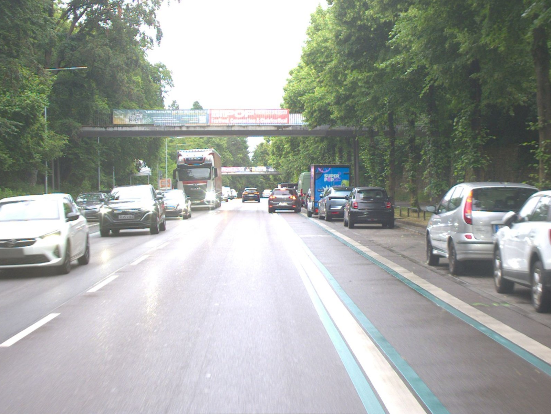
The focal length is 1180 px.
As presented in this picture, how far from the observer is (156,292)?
56.1ft

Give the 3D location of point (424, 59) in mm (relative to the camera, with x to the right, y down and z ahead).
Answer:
(5303, -5186, 41920)

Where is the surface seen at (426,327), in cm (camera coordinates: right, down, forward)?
(166, 130, 1292)

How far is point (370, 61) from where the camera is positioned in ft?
144

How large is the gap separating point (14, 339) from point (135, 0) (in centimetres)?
5758

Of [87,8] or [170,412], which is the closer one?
[170,412]

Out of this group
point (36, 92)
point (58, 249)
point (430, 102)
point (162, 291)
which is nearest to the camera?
point (162, 291)

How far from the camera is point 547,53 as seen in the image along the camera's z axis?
28.3m

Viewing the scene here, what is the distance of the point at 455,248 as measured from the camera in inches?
814

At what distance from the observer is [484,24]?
30.3m

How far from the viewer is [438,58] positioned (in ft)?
120

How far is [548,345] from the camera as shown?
11515mm

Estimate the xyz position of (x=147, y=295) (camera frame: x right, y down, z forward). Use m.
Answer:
(-1.80, 1.24, 16.57)

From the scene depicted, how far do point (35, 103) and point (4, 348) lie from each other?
42362mm

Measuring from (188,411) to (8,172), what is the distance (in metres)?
56.7

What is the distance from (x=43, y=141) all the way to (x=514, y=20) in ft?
100

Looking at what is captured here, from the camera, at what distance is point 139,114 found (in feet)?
243

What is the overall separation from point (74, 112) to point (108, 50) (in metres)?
5.91

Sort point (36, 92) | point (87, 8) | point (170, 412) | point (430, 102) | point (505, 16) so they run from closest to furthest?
point (170, 412) → point (505, 16) → point (430, 102) → point (36, 92) → point (87, 8)

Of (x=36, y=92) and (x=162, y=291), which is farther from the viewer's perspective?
(x=36, y=92)

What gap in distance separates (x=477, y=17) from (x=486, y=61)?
6543 millimetres

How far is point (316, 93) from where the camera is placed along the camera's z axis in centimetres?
6936
